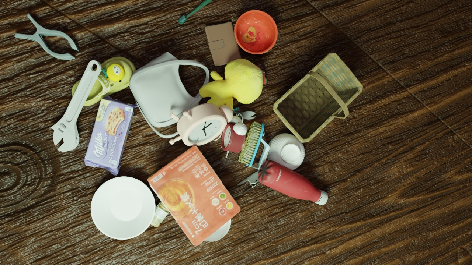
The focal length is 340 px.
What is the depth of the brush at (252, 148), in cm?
100.6
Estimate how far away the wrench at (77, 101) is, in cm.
90.9
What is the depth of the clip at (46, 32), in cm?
93.3
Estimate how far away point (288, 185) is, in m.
0.964
